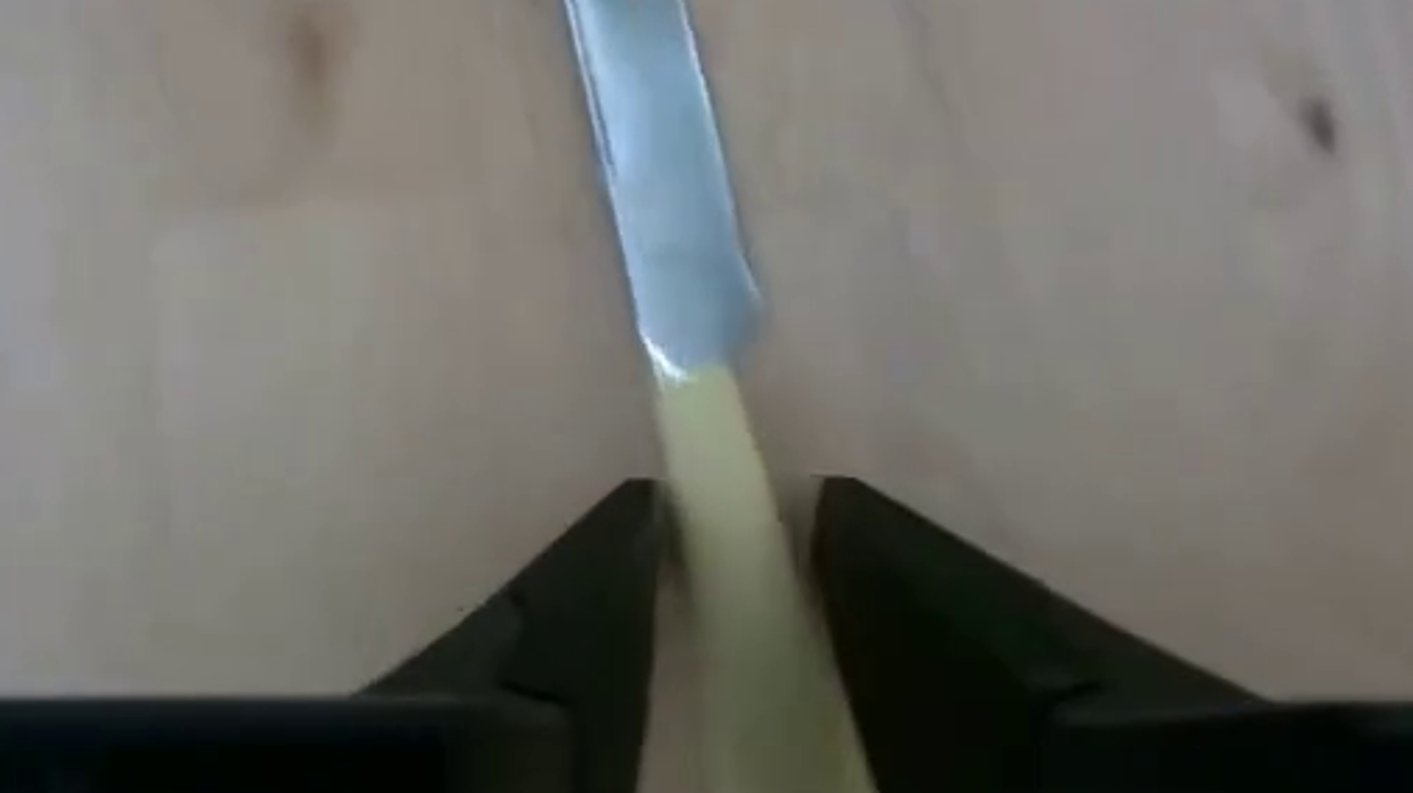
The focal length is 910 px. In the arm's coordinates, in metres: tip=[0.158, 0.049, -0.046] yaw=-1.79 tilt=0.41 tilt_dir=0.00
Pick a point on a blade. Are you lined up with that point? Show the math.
Blade: pixel (640, 104)
Going straight down, the gripper lands at: (733, 513)
Gap right in the image ≈ -0.010 m
Gap up in the image ≈ 0.045 m
Image right, in the arm's axes = (cos(yaw), sin(yaw)) = (cos(-1.79), sin(-1.79)) = (-0.217, -0.976)
Image up, in the arm's axes = (-sin(yaw), cos(yaw)) = (0.976, -0.217)
Move = gap right * image right + gap up * image up = -0.010 * (-0.217, -0.976) + 0.045 * (0.976, -0.217) = (0.046, 0.000) m
New position = tip + move = (0.158, 0.049) + (0.046, 0.000) = (0.204, 0.049) m
Length of the move = sqrt(0.046^2 + 0.000^2) = 0.046 m
Lined up (within 0.02 m)? 0.046 >= 0.02, so no
